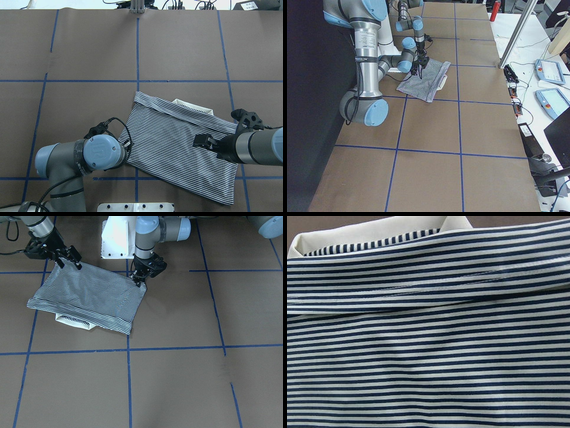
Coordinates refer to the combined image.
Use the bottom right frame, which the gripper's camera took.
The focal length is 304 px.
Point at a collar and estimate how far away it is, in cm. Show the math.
Position in the image: (373, 231)
Edges: (375, 220), (380, 246)
Size in pixels = √((380 − 375)² + (246 − 220)²) = 26 px
Real size ≈ 2.4 cm
Depth = focal length × real size ÷ size in pixels = 304 × 2.4 ÷ 26 = 28.1 cm
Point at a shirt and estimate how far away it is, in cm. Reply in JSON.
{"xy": [387, 382], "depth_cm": 27.0}
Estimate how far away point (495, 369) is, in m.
0.250
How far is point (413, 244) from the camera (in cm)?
25.6
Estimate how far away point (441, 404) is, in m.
0.259
